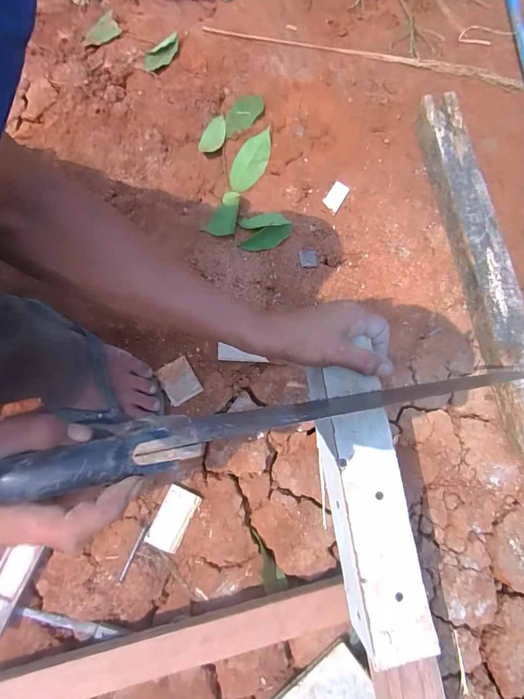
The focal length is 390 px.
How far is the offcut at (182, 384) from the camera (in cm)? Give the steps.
Opposite edges: (167, 363), (188, 400)
Actual size: about 6.2 cm
Apparent size = sqrt((188 - 167)^2 + (400 - 363)^2) = 43 px
Depth = focal length * actual size / apparent size = 390 * 6.2 / 43 = 56.2 cm
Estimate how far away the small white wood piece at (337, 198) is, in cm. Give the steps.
Opposite edges: (344, 184), (327, 209)
Actual size: about 4.9 cm
Apparent size = sqrt((344 - 327)^2 + (209 - 184)^2) = 30 px
Depth = focal length * actual size / apparent size = 390 * 4.9 / 30 = 63.7 cm
